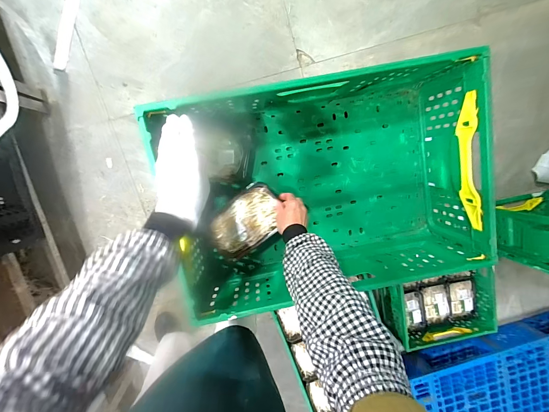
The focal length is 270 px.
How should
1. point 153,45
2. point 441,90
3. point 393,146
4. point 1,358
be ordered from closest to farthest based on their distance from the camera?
point 1,358 < point 441,90 < point 393,146 < point 153,45

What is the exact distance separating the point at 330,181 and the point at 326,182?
0.011 meters

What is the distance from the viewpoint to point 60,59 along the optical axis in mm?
1103

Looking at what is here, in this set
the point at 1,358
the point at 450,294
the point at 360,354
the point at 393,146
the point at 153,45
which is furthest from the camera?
the point at 450,294

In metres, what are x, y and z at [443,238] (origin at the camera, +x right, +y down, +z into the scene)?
(0.429, 0.083, 0.689)

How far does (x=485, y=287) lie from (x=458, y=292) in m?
0.108

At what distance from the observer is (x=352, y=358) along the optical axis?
0.297 m

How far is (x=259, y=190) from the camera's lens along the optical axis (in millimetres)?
639

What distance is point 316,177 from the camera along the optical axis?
27.54 inches

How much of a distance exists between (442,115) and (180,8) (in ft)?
3.661

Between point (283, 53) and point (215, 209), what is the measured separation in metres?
0.856

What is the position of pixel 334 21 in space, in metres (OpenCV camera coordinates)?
(0.260, -0.802, 1.180)

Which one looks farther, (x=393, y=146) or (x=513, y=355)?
(x=513, y=355)

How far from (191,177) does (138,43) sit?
42.05 inches

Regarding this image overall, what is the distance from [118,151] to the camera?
1.162 meters

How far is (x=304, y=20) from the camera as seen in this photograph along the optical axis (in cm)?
116.1

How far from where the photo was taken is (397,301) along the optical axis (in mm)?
1181

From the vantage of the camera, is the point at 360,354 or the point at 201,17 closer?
the point at 360,354

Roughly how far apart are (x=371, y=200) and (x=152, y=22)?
1.139 meters

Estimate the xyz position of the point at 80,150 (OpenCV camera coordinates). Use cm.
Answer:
(-81.3, -23.5, 114.0)

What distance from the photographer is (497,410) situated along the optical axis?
4.579 feet

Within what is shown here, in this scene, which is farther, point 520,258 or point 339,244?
point 520,258

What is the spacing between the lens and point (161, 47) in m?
1.149
